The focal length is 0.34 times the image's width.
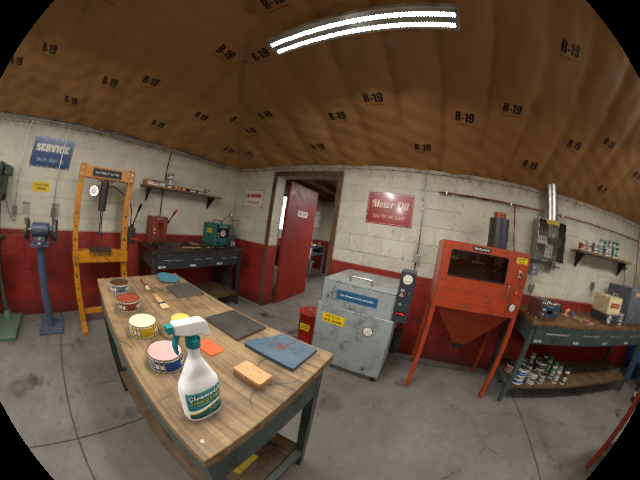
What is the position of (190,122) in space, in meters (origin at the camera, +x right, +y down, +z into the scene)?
(-1.536, -1.394, 1.975)

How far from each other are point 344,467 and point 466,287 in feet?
5.172

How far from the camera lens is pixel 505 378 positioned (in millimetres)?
1238

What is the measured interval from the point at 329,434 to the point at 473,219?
7.906ft

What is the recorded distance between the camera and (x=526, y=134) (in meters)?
1.095

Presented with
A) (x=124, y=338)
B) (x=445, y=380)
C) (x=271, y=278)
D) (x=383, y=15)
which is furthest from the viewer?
(x=271, y=278)

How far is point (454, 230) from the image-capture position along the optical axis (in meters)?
2.049

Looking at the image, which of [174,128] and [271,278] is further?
[271,278]

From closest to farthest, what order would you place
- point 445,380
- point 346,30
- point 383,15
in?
point 383,15 < point 346,30 < point 445,380

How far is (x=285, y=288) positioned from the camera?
3678 millimetres

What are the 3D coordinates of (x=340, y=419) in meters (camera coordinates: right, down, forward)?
(0.151, 1.324, 1.202)

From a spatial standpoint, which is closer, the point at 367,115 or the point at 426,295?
the point at 367,115

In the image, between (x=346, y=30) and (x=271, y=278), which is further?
(x=271, y=278)

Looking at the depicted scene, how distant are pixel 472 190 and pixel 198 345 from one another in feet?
8.603

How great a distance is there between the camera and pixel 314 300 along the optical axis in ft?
12.951

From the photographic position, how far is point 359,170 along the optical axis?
2.566 metres

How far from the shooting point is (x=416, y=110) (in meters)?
1.476

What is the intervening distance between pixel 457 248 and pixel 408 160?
1179mm

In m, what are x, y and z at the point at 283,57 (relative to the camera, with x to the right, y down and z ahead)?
(-0.306, -1.530, 1.338)

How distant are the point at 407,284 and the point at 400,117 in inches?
57.80

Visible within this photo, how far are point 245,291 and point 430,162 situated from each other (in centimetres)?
330.5

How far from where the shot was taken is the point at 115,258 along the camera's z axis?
1599mm

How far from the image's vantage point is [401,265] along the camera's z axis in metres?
2.322
